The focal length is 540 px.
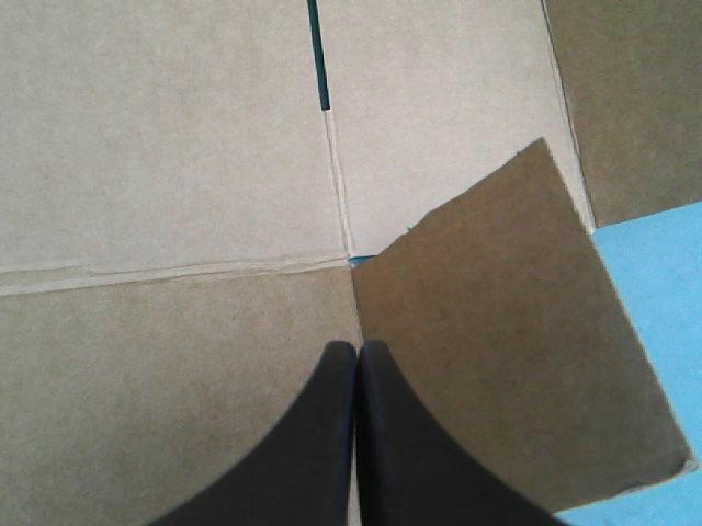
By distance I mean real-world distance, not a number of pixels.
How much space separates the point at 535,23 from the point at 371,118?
0.096 meters

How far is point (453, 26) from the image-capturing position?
0.806 ft

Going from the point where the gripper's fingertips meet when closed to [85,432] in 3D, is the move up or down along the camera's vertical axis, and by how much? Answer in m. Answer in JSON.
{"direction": "down", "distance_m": 0.030}

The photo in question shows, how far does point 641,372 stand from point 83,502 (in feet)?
0.536

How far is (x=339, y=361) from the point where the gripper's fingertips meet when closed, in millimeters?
18

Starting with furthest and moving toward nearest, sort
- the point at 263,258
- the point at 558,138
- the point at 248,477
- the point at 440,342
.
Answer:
the point at 558,138 > the point at 263,258 > the point at 440,342 > the point at 248,477

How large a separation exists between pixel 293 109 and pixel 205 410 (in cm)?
11.9

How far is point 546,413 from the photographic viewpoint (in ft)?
0.447

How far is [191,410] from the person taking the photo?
18.3 centimetres

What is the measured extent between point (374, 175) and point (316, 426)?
0.147 m

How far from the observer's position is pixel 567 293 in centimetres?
13.5

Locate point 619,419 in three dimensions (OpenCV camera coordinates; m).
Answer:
(0.060, 0.041, 0.122)

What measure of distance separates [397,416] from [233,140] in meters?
0.150

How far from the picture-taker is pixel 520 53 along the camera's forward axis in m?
0.248

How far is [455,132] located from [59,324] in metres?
0.168

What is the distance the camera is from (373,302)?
0.194 metres

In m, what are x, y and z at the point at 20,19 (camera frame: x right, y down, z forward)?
(-0.123, -0.082, 0.204)

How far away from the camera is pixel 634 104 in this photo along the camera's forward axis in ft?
0.707

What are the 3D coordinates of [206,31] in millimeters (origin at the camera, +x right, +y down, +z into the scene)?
(-57, -83, 219)

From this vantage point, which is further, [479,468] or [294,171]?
[294,171]

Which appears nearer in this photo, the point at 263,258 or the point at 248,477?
the point at 248,477

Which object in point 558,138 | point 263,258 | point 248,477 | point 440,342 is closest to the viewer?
point 248,477

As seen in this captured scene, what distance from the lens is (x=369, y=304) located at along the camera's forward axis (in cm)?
19.6

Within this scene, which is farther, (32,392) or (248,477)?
(32,392)

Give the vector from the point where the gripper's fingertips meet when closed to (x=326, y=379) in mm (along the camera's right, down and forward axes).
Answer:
(-6, -6, -23)

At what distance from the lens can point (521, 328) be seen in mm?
144

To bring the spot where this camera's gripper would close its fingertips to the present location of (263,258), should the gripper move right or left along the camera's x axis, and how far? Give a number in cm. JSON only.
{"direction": "left", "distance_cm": 3.3}
